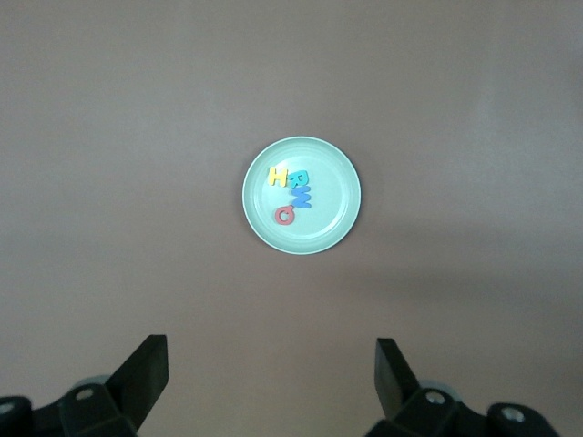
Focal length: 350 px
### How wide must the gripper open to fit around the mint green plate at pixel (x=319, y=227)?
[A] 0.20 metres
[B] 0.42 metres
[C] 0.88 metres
[A]

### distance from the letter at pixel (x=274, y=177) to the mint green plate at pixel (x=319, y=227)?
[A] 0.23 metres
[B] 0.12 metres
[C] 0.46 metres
[B]

